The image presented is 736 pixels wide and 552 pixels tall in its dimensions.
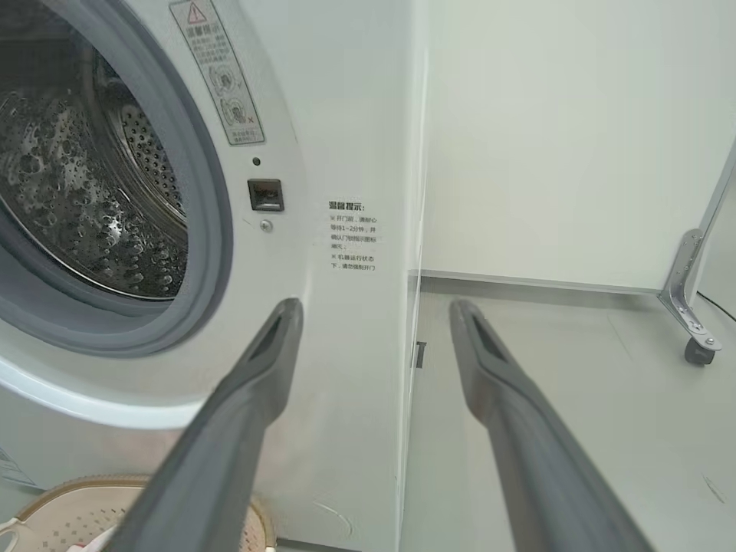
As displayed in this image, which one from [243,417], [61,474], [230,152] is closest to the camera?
[243,417]

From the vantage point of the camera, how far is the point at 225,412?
66 millimetres

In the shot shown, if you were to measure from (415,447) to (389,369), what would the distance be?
0.38 metres

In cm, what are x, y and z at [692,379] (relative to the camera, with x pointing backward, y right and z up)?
(-72.8, 63.1, -20.1)

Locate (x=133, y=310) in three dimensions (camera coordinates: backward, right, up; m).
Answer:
(-0.367, -0.233, -0.034)

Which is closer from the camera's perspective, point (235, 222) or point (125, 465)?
point (235, 222)

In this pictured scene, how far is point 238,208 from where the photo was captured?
24.7cm

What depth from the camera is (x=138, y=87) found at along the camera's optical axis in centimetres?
21.0

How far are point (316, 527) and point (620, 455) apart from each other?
48.4cm

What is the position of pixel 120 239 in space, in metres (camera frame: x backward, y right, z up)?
(-0.559, -0.376, 0.056)

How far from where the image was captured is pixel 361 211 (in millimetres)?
218

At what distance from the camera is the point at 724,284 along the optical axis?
1008 millimetres

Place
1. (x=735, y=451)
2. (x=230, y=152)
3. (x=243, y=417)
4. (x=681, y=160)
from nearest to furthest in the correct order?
(x=243, y=417), (x=230, y=152), (x=735, y=451), (x=681, y=160)

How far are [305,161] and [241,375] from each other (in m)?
0.16

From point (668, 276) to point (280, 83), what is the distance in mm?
968

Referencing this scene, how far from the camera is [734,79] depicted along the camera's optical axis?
620 mm

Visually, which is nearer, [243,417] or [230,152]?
[243,417]

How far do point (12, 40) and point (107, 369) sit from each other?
0.36 m

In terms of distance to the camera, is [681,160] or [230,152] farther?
[681,160]

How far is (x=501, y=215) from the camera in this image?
82.9 centimetres

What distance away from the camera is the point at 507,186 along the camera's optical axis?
0.79 m

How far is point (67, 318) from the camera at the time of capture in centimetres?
35.2

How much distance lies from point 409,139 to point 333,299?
11.3 cm
